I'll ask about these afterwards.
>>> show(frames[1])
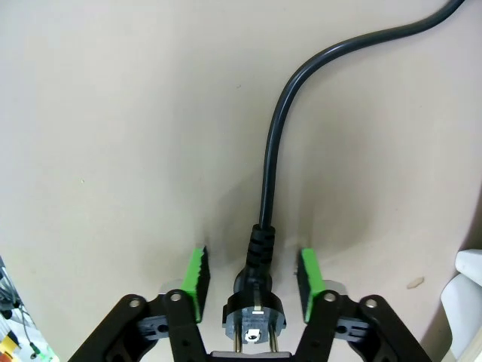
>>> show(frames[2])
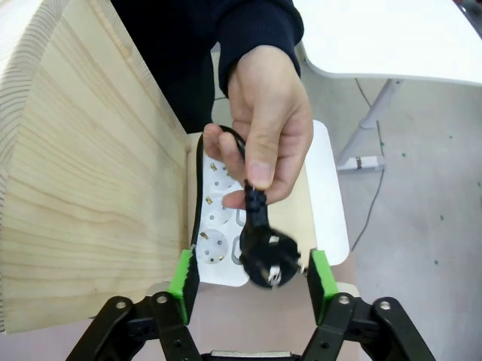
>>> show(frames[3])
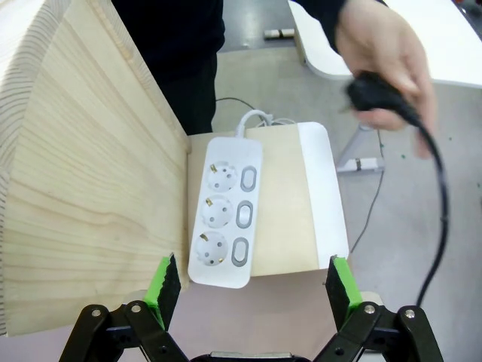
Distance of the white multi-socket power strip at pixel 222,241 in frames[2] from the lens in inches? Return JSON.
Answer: {"answer_in": 11.7}
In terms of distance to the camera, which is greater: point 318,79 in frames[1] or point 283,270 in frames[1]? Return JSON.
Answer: {"answer": "point 283,270 in frames[1]"}
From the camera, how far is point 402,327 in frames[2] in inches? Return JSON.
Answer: {"answer_in": 3.0}
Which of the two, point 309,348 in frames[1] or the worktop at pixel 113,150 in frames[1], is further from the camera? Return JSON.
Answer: {"answer": "worktop at pixel 113,150 in frames[1]"}
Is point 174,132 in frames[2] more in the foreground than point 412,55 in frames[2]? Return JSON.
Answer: {"answer": true}
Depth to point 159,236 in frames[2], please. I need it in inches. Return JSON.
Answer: {"answer_in": 9.8}
